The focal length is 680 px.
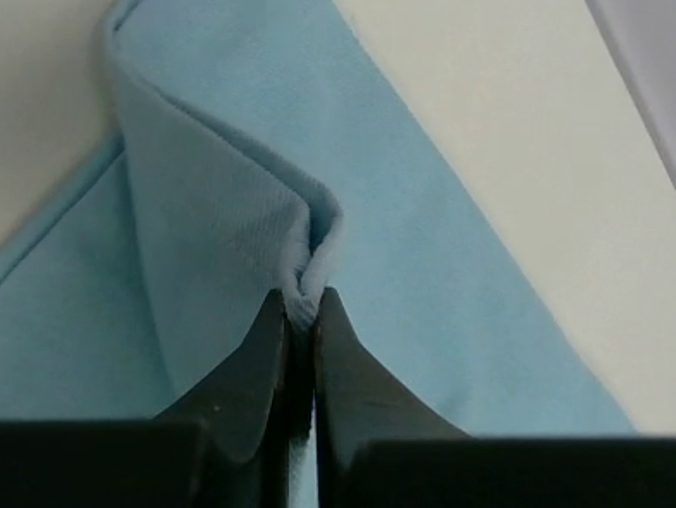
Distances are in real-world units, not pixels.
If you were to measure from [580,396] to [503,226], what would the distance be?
12.8 cm

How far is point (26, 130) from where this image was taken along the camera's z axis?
20.1 centimetres

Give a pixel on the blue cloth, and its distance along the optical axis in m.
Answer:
[229,150], 0.178 m

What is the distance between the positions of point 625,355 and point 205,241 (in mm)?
349

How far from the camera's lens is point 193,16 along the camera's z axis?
231 mm

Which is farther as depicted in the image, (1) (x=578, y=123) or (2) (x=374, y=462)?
(1) (x=578, y=123)

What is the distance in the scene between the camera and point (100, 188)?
215mm

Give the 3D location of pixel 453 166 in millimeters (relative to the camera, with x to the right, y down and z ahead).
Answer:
(55, -42, 326)

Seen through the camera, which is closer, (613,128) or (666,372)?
(613,128)

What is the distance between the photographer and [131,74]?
21.3cm

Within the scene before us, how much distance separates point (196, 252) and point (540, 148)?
0.798ft

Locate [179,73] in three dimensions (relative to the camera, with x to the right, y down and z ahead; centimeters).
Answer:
(-5.5, -6.3, 23.0)

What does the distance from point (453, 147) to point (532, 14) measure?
9.5 cm

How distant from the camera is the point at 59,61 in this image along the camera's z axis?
0.205m

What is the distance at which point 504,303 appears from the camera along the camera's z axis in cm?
35.6

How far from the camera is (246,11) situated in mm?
244

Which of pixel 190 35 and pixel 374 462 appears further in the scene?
pixel 190 35

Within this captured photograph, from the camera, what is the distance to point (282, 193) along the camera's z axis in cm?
16.6
